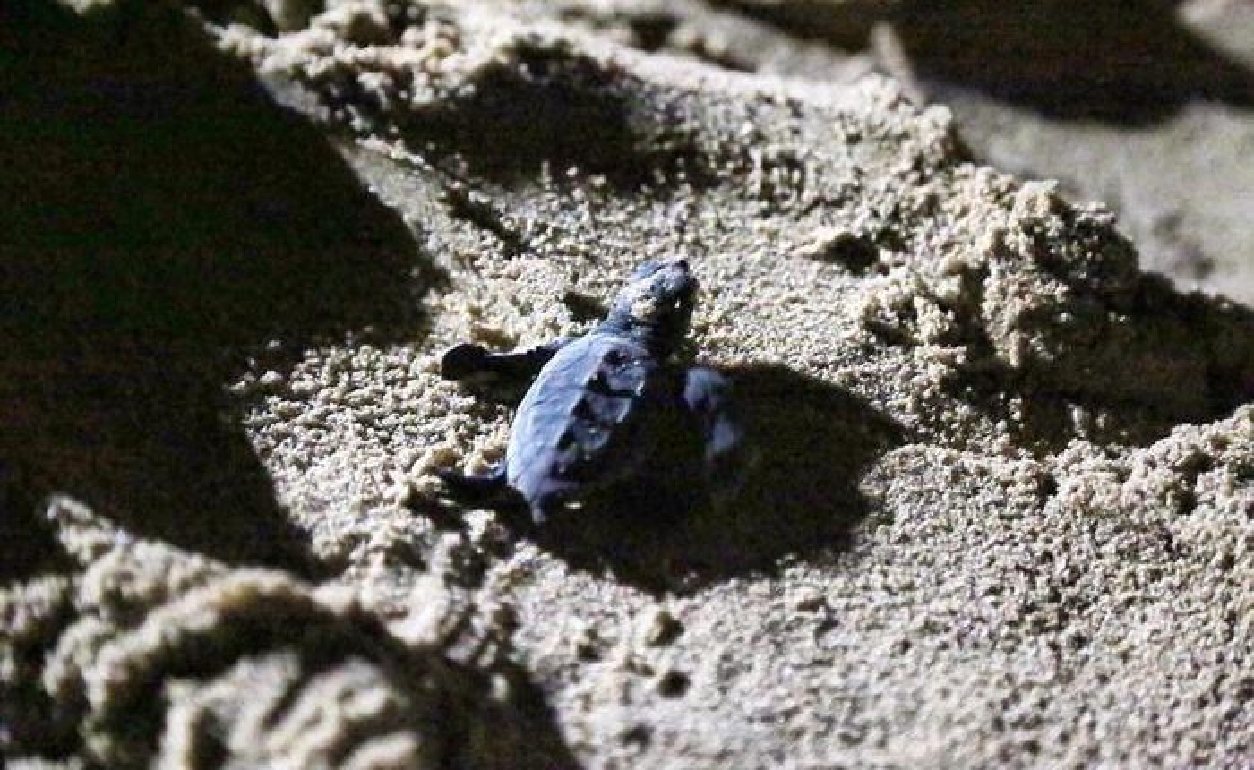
Along the camera's viewing axis, the spot at (986,581) is 39.5 centimeters out.
By my estimate, the turtle hatchling is 39.4 centimeters from the camera.
Along the camera's viewing axis, the spot at (65,427) is 38.9 centimeters out.
The range from the camera to the spot at (910,296) is 44.8 centimeters.
The spot at (910,588) appears at a camera distance of 39.2 centimeters.
